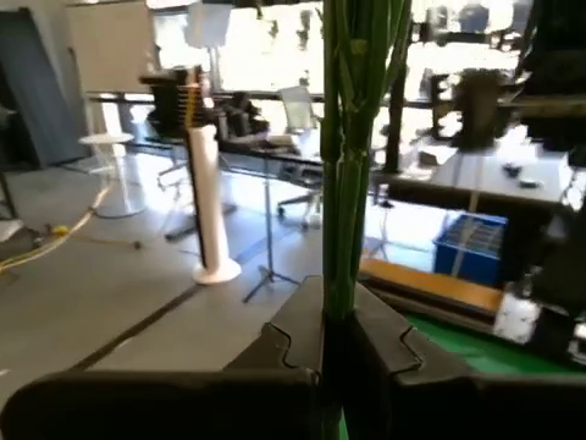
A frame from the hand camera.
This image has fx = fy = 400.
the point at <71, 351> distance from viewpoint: 1.9 m
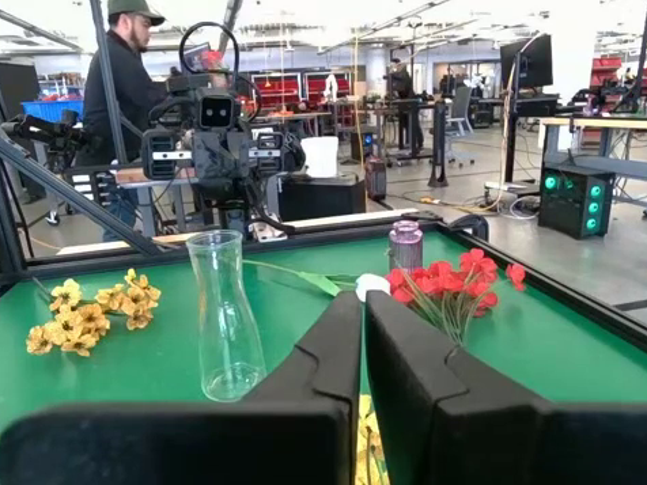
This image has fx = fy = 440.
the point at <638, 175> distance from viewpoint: 3.0 m
